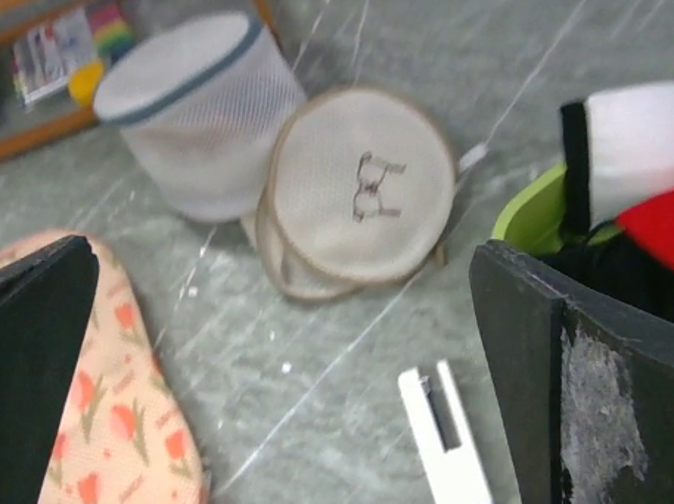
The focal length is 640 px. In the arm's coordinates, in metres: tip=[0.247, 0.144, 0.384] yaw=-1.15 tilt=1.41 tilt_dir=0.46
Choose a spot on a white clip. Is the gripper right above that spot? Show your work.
White clip: pixel (453, 463)
Going straight down, the gripper lands at: (409, 458)
Offset right in the picture ≈ 0.031 m
Offset up in the picture ≈ -0.006 m
Picture right, in the arm's axes = (cos(yaw), sin(yaw)) = (cos(-1.15), sin(-1.15)) = (0.408, -0.913)
Picture up, in the arm's axes = (-sin(yaw), cos(yaw)) = (0.913, 0.408)
Move = offset right × picture right + offset up × picture up = 0.031 × (0.408, -0.913) + (-0.006) × (0.913, 0.408) = (0.007, -0.031) m
New position = tip + move = (0.247, 0.144) + (0.007, -0.031) = (0.254, 0.113) m
Distance to move = √(0.007² + (-0.031)²) = 0.032 m
Lined up (within 0.02 m)? 0.032 ≥ 0.02, so no
